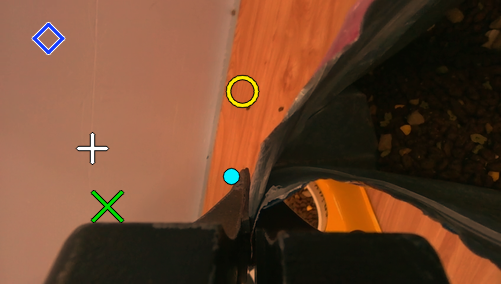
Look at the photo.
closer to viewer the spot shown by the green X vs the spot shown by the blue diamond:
The spot shown by the blue diamond
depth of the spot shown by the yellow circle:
505 millimeters
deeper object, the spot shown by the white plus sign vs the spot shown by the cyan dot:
The spot shown by the cyan dot
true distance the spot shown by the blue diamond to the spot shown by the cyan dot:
368 millimeters
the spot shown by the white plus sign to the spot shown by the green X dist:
121 millimeters
